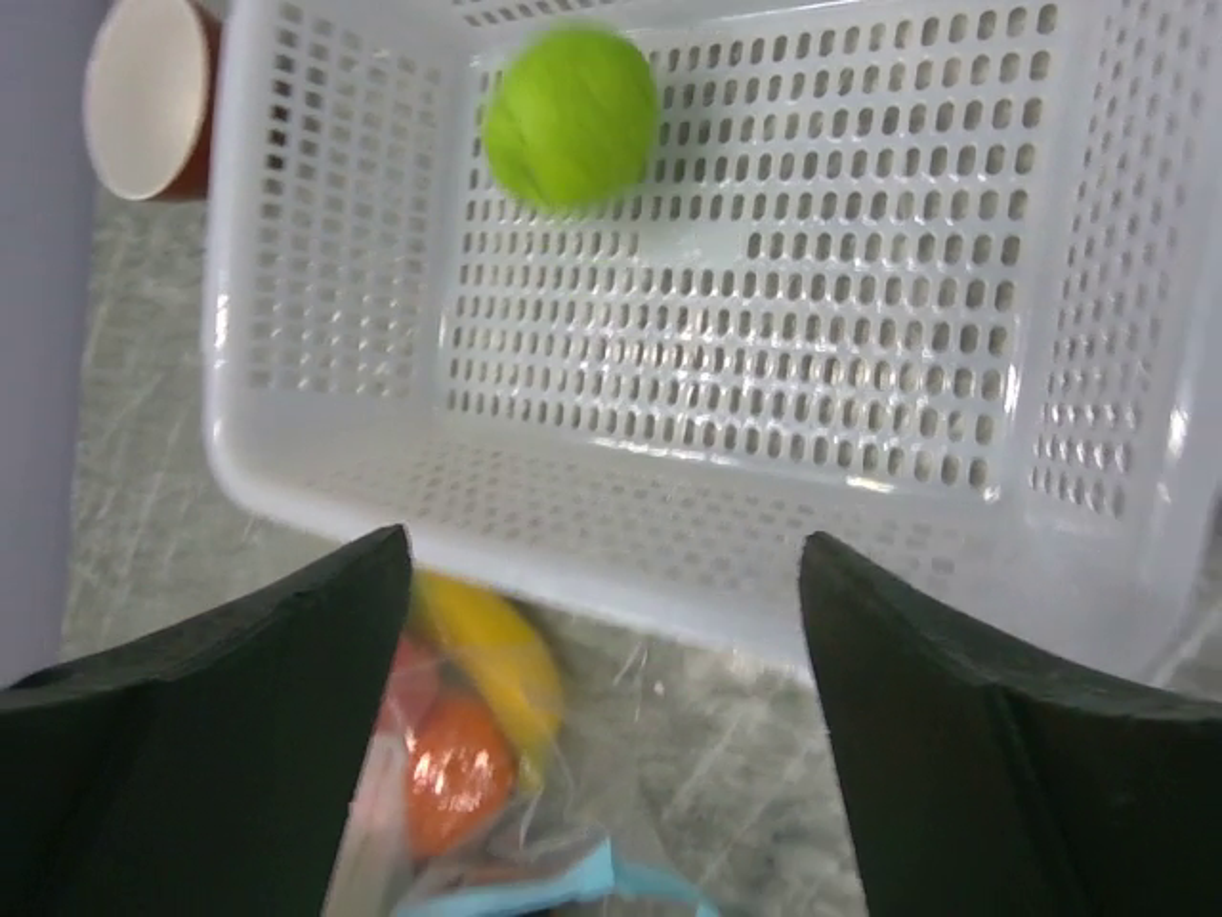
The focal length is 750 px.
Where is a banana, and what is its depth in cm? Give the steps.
Pixel: (468, 621)
Endpoints: (474, 682), (539, 636)
Size in pixels = sqrt((539 - 474)^2 + (682 - 636)^2) = 80 px
Actual size: about 3.6 cm
Distance = focal length * actual size / size in pixels = 750 * 3.6 / 80 = 33.8 cm
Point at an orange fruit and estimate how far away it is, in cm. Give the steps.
Pixel: (461, 759)
Endpoints: (461, 694), (461, 843)
Size in pixels = 843 - 694 = 149 px
Actual size: about 6.5 cm
Distance = focal length * actual size / size in pixels = 750 * 6.5 / 149 = 32.7 cm
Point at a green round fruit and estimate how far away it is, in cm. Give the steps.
Pixel: (569, 123)
Endpoints: (503, 84), (648, 157)
Size in pixels = sqrt((648 - 503)^2 + (157 - 84)^2) = 162 px
Actual size: about 6.2 cm
Distance = focal length * actual size / size in pixels = 750 * 6.2 / 162 = 28.7 cm
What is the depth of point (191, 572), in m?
0.504
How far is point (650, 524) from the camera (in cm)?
27.0
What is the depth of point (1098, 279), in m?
0.213
